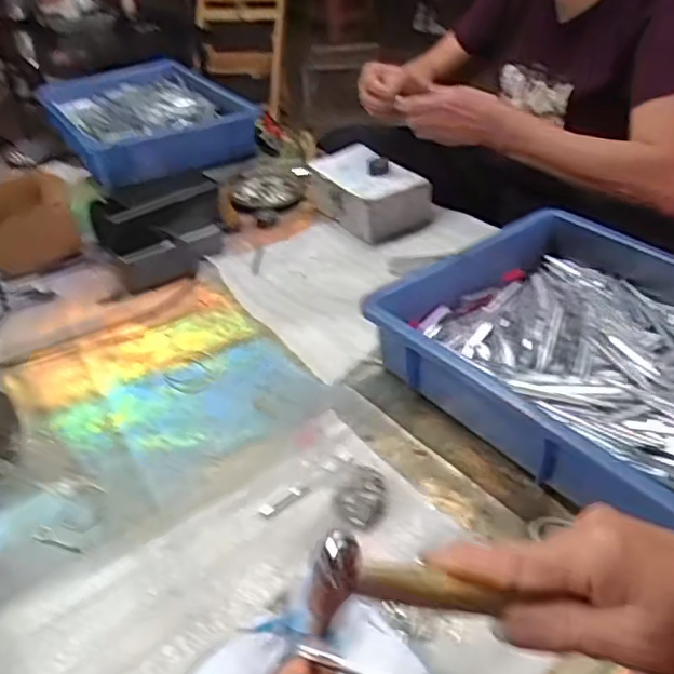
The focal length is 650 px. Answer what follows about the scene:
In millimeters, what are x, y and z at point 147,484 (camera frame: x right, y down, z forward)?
(-156, 121, 537)

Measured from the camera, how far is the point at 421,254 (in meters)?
0.803

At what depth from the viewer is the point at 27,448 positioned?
1.800ft

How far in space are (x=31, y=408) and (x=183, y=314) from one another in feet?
0.607

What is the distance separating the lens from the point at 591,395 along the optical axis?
540mm

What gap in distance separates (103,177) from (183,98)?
0.899ft

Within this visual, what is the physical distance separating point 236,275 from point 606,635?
0.585m

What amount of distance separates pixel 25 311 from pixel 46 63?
1.751 metres

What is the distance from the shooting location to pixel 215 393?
0.620 metres

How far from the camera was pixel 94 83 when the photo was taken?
126.9 centimetres

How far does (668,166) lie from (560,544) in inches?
25.59

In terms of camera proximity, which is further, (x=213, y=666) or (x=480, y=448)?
(x=480, y=448)

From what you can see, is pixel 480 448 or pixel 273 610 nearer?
pixel 273 610

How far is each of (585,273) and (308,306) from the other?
296 millimetres

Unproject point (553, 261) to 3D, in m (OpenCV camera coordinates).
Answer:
(0.237, -0.082, 0.715)

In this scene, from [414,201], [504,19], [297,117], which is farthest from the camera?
[297,117]

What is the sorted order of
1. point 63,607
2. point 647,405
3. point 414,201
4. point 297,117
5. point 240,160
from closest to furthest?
1. point 63,607
2. point 647,405
3. point 414,201
4. point 240,160
5. point 297,117

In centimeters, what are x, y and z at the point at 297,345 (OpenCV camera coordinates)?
(-4.0, 0.8, 66.5)

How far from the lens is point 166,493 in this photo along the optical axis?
0.529 metres

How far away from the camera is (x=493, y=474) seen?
53.0cm

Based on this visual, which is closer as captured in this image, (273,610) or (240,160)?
(273,610)

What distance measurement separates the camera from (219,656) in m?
0.377

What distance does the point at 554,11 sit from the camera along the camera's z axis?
0.850m
